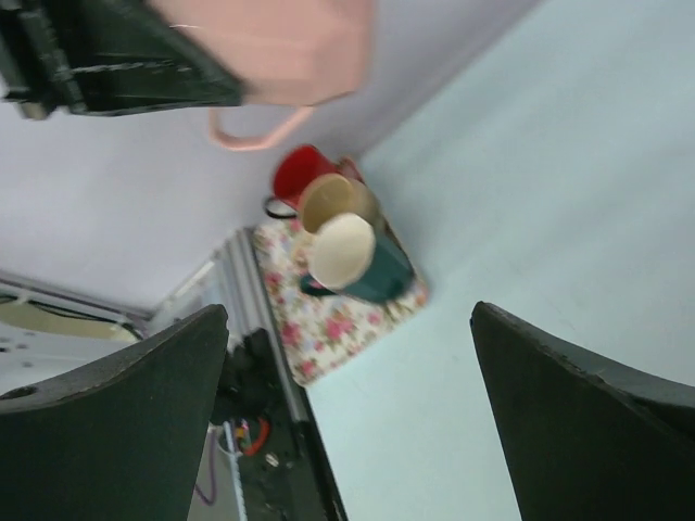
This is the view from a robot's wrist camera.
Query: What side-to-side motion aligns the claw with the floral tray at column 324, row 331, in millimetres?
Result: 36 to the left
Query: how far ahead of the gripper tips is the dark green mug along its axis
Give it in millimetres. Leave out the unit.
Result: 205
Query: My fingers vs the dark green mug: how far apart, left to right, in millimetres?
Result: 5 to the right
